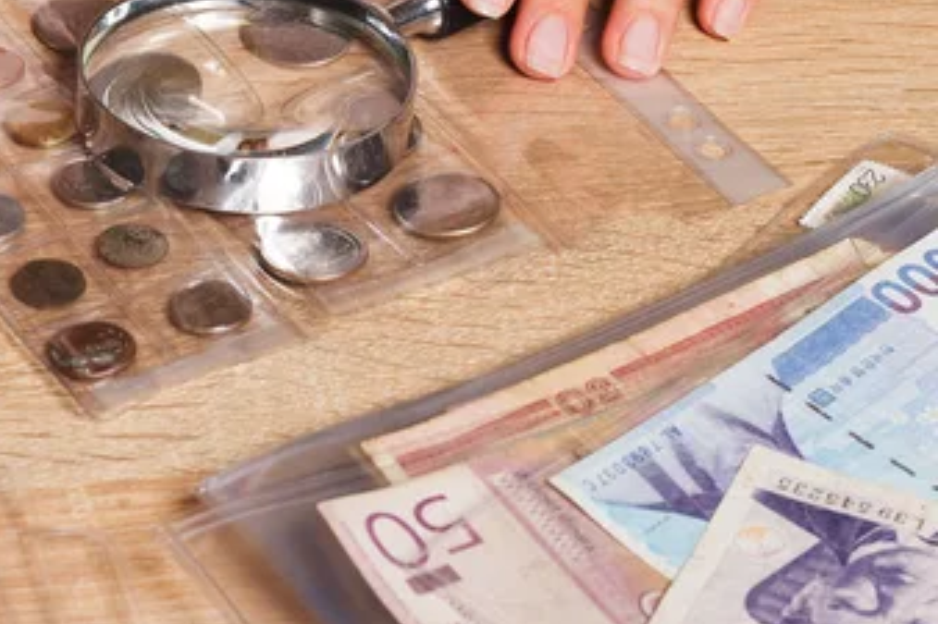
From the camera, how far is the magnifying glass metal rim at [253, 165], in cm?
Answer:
Roughly 83.4 cm
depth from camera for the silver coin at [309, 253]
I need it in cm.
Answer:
Roughly 83.1 cm
